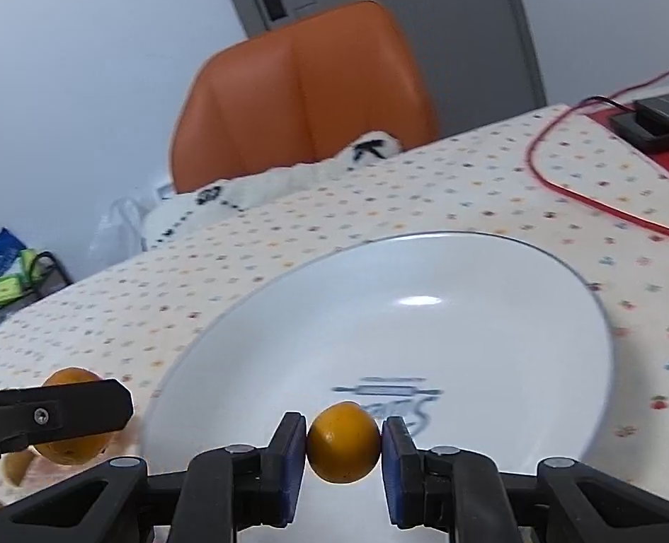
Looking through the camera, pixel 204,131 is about 34 inches away.
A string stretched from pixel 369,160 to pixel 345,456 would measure 24 inches.
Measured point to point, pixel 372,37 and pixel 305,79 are 6 inches apart.
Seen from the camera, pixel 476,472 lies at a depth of 3 inches.
